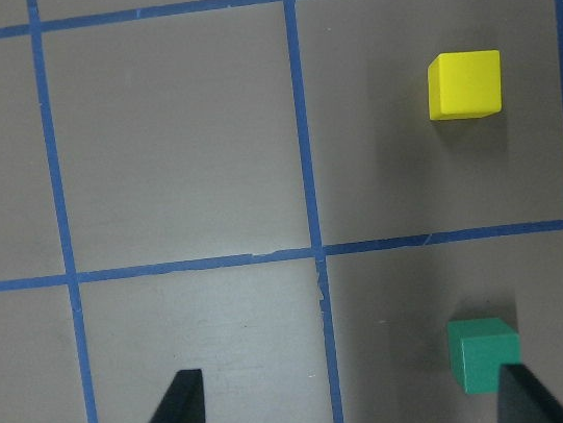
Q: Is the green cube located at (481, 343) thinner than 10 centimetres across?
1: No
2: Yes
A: 2
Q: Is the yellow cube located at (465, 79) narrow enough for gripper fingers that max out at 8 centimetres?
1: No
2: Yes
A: 2
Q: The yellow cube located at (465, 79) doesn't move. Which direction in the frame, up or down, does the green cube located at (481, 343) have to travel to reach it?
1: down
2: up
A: 2
